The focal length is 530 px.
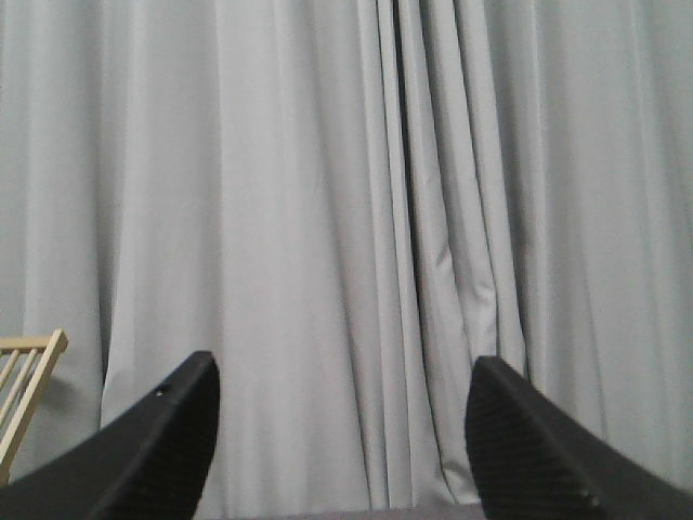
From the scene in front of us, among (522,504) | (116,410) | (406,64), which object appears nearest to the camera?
(522,504)

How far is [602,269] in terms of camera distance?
0.776 m

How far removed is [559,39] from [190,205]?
574mm

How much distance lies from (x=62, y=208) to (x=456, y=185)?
1.751 ft

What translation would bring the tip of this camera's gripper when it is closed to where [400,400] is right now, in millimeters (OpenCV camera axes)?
(73, 188, 614)

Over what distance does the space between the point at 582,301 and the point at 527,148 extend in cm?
23.5

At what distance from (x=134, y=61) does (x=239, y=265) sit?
31.5 centimetres

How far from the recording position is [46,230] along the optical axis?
0.704m

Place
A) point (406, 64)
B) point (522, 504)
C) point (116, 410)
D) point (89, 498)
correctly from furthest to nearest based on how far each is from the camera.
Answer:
point (406, 64), point (116, 410), point (522, 504), point (89, 498)

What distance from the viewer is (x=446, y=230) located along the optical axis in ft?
2.451

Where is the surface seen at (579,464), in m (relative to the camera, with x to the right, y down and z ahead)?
(0.032, 0.031, 0.075)

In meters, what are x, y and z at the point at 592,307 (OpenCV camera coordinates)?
(0.357, 0.100, 0.781)

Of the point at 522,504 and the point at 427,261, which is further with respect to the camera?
the point at 427,261

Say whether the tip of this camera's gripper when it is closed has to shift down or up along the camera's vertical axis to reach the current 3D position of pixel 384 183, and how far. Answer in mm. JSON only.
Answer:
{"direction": "up", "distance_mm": 109}

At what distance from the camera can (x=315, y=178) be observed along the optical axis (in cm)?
74.5

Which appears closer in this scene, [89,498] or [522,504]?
[89,498]

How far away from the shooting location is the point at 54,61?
0.725 metres

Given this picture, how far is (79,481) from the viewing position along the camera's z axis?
66mm

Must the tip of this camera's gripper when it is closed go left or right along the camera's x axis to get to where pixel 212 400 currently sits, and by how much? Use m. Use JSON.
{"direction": "left", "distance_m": 0.025}

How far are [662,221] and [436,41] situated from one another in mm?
409

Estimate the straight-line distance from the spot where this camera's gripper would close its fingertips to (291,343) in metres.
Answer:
0.629

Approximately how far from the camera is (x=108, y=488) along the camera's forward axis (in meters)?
0.065

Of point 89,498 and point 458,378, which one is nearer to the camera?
point 89,498

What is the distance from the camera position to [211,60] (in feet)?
2.618

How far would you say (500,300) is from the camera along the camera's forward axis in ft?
2.420

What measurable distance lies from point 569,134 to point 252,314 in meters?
0.522

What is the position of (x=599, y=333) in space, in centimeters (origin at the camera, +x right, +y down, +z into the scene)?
(36.7, 13.8, 78.3)
